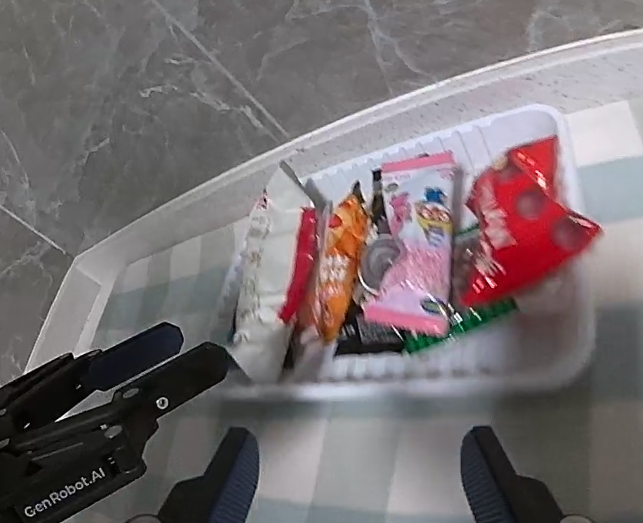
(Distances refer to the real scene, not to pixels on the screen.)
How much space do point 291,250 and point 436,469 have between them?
18.2cm

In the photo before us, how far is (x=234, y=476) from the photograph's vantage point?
9.4 cm

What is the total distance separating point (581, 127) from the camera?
27.1 centimetres

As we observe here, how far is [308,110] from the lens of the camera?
36.2 centimetres

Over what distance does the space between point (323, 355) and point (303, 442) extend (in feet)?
0.187

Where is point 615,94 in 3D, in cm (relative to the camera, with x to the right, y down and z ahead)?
(19.2, -11.8, 25.5)

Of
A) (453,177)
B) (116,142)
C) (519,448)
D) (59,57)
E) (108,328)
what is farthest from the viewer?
(108,328)

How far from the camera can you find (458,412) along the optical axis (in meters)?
0.228

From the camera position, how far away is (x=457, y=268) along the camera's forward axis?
0.826ft

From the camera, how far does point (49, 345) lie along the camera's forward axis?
23.32 inches

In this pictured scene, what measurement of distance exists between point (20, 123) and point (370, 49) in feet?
1.272

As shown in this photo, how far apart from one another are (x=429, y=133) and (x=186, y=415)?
0.978 feet

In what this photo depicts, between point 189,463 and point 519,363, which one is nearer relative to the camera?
point 519,363

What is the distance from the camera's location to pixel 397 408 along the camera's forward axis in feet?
0.831

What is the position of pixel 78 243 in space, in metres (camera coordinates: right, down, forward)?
(-0.358, -0.034, 0.628)

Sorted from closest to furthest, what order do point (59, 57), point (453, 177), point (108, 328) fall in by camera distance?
point (453, 177) → point (59, 57) → point (108, 328)

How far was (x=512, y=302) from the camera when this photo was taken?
0.737 feet

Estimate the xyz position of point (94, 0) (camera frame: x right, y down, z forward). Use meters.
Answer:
(-0.179, -0.209, 0.297)

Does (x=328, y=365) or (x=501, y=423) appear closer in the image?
(x=501, y=423)

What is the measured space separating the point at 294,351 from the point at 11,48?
1.265 ft

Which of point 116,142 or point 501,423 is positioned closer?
point 501,423

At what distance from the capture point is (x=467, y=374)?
232 millimetres

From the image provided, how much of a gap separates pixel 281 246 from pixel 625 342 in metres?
0.236
